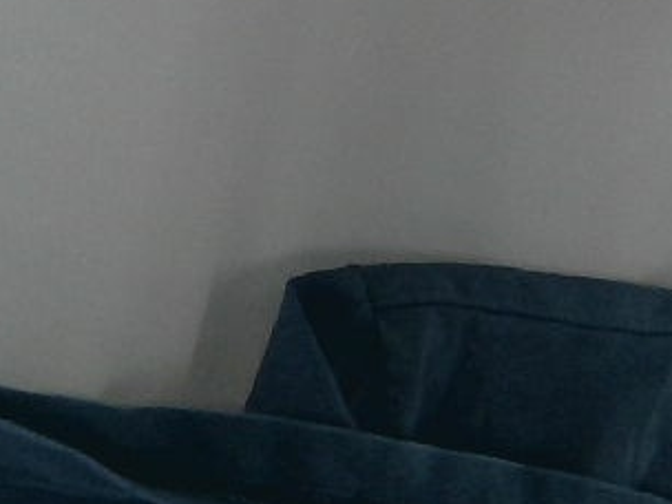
Out of the spot at pixel (518, 416) and the spot at pixel (186, 421), which is closer in?
1. the spot at pixel (518, 416)
2. the spot at pixel (186, 421)

2

Out of the spot at pixel (345, 49) and the spot at pixel (655, 151), which is closer in?
1. the spot at pixel (655, 151)
2. the spot at pixel (345, 49)

2

What's the z-distance of the spot at pixel (363, 38) from the camera?
1. 0.31 m
2. 0.50 m

1

